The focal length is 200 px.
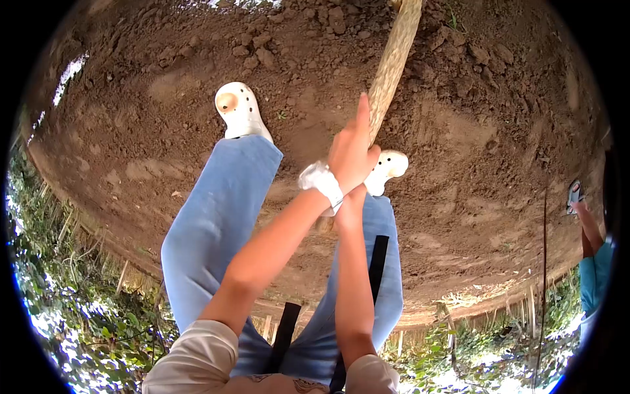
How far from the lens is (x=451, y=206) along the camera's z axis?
72.8cm

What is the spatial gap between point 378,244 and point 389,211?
130 mm

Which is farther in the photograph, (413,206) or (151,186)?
(151,186)

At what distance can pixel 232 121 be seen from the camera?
0.47 metres

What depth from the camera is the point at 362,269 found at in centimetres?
30.6

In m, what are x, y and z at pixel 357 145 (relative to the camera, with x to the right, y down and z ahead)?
(0.058, -0.068, 0.254)

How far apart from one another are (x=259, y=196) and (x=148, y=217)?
1.52 m

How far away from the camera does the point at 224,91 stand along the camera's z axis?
422 mm

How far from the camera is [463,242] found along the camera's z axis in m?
0.94

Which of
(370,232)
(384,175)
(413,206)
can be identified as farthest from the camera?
(413,206)

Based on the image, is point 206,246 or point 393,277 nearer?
point 206,246

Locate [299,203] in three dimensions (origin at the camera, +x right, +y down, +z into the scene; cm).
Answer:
(-1.6, 0.7, 25.5)

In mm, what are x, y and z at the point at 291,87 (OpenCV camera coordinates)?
(-53, -278, 455)

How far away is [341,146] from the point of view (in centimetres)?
26.0

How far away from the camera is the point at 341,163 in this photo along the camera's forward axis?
0.846ft

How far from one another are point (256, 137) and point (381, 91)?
32.3 cm

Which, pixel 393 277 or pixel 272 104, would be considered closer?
pixel 393 277

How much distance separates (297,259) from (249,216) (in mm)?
932

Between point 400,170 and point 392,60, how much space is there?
0.35m

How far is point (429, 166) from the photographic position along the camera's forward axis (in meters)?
0.58

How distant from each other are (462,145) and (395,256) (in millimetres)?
414

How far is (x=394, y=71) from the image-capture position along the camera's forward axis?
227 millimetres

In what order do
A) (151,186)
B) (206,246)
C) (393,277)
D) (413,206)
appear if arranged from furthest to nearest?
(151,186)
(413,206)
(393,277)
(206,246)
